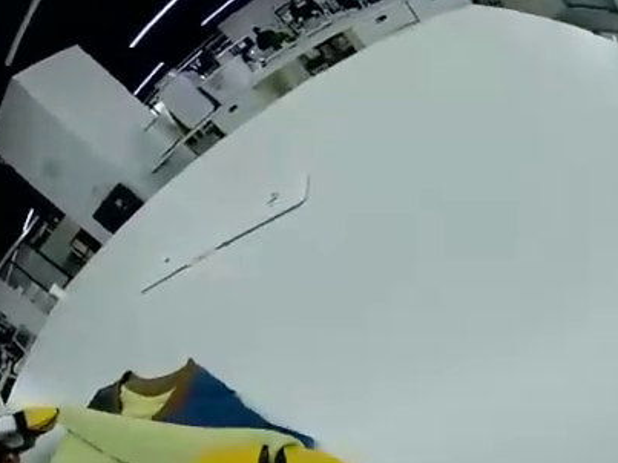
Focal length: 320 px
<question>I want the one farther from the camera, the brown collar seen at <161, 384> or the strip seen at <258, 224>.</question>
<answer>The strip</answer>
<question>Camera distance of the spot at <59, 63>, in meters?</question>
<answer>About 2.080 meters</answer>
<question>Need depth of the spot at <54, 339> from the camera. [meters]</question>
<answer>About 0.726 meters</answer>
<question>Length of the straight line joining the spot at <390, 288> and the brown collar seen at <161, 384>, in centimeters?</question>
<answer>About 19.3 centimeters</answer>
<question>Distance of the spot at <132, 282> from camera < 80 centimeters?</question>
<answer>Yes</answer>
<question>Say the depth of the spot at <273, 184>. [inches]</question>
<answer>About 15.1 inches</answer>
